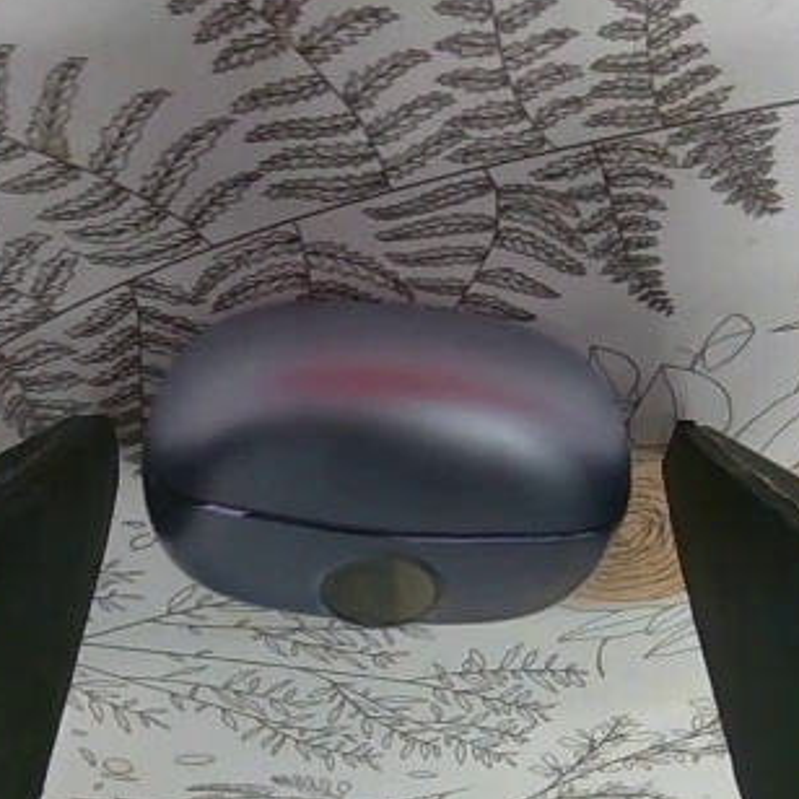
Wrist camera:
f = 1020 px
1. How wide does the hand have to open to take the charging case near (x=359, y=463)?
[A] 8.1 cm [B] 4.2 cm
B
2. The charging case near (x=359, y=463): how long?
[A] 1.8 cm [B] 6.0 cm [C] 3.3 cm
B
